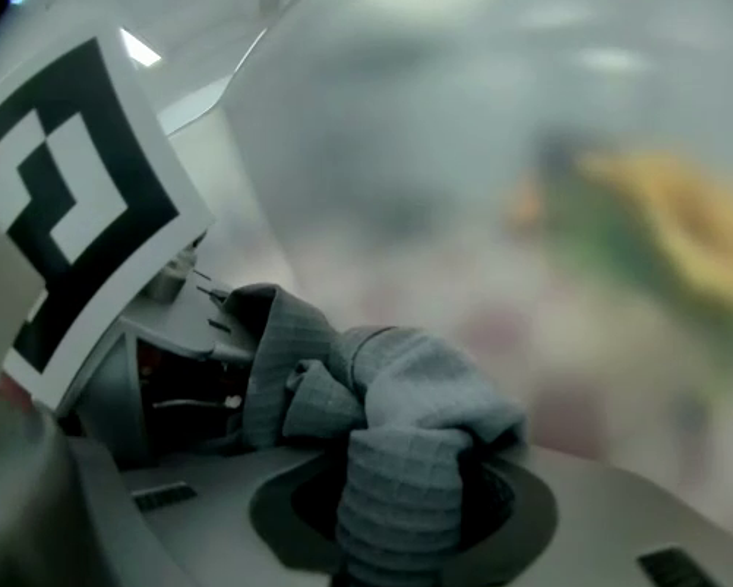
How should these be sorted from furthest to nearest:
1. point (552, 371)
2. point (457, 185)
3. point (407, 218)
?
point (407, 218)
point (457, 185)
point (552, 371)

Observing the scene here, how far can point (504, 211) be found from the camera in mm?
273

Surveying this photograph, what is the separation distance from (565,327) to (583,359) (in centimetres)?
4.9

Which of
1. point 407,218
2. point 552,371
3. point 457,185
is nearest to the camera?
point 552,371

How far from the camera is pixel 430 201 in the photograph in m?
0.340

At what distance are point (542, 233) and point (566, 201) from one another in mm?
58

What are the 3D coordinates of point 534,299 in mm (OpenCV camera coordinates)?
(228, 4, 248)

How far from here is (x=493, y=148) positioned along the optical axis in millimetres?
262

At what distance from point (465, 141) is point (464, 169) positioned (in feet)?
0.147

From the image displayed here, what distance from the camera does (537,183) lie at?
0.778 feet

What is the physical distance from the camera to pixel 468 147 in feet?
0.932

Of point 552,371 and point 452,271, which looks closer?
point 552,371

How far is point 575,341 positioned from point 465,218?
0.235 m

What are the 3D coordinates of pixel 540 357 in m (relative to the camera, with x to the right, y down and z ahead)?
(0.231, 0.083, 0.230)

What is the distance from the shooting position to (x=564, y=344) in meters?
0.211

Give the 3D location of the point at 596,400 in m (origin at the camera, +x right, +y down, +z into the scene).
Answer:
(0.279, 0.127, 0.162)

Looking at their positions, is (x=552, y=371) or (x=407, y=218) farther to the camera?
(x=407, y=218)

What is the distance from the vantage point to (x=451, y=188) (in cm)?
31.6

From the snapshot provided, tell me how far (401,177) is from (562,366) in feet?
1.267

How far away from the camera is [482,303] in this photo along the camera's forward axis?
29.6cm

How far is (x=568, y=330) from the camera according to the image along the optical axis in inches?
8.31

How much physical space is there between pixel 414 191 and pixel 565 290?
280 millimetres
